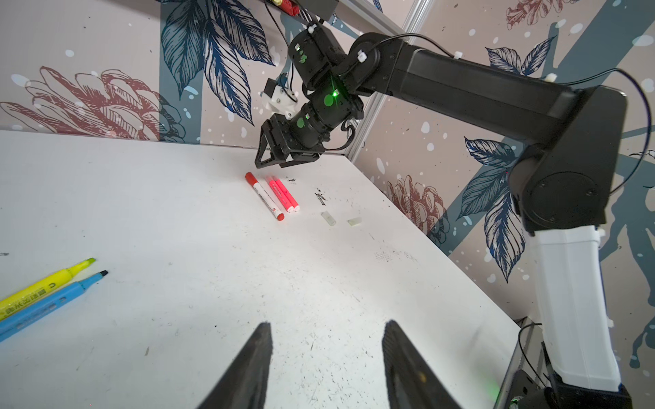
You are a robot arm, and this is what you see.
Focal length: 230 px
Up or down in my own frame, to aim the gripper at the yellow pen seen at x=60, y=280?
Move the gripper down.
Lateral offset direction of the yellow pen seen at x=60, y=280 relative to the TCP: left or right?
Left!
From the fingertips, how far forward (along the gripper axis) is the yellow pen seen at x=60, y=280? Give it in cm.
That'd be 13 cm.
